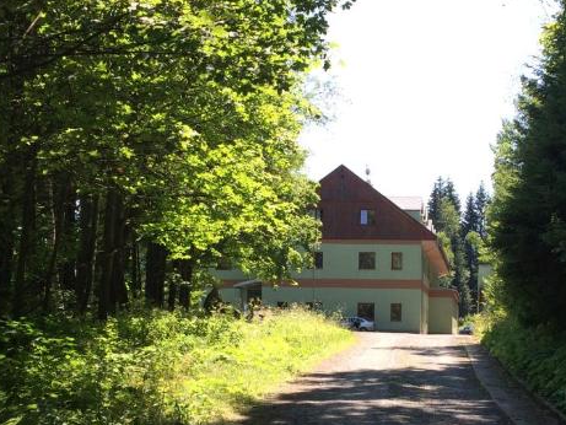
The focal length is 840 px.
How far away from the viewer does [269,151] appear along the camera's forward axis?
1925cm

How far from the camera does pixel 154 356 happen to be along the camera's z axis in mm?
12911

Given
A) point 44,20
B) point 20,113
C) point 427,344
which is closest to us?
point 44,20

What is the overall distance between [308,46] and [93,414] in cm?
527

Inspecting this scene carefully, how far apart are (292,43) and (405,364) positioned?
13007mm

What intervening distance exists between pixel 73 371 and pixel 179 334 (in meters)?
7.22

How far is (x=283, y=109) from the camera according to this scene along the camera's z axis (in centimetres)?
1792

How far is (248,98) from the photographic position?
13277 millimetres

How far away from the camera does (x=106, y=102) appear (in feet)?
38.9

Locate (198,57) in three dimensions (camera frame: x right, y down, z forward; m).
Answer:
(-0.90, -1.69, 9.83)

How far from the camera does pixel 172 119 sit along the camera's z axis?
43.5 feet

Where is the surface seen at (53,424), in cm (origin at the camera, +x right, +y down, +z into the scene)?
(-215, 201, 815)

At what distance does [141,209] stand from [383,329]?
41.1 m

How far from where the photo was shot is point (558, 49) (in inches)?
685

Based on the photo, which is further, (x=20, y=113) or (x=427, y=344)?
(x=427, y=344)

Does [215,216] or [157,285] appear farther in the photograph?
[157,285]

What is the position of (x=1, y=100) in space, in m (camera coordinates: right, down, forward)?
(-4.00, -1.57, 13.17)

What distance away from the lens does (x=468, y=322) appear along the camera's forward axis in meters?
66.4

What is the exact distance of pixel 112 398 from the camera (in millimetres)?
9869

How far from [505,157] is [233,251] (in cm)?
1111

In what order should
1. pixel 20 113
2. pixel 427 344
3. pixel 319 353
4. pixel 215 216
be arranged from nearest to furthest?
pixel 20 113
pixel 215 216
pixel 319 353
pixel 427 344

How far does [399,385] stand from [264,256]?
9162 millimetres

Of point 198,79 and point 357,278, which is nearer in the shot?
point 198,79
